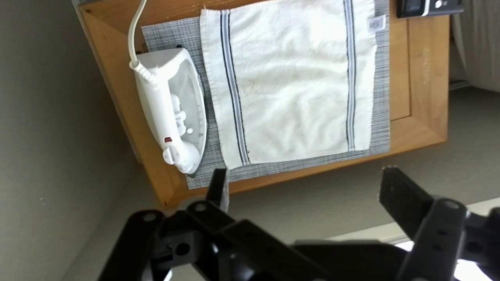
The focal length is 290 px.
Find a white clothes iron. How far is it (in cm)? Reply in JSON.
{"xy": [167, 78], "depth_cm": 42.5}
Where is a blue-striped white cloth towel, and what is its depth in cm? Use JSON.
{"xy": [289, 48], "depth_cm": 52.6}
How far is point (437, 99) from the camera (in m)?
0.592
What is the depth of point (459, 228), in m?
0.093
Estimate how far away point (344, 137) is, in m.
0.602
